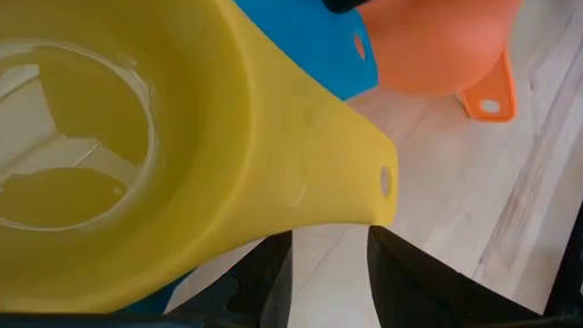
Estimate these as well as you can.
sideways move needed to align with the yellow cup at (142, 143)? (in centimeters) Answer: It comes to 5.4 centimeters left.
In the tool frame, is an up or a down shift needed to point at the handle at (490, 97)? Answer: You'd move up.
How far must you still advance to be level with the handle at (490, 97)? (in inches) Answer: Close to 4.4 inches.
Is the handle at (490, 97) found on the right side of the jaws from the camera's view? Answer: yes
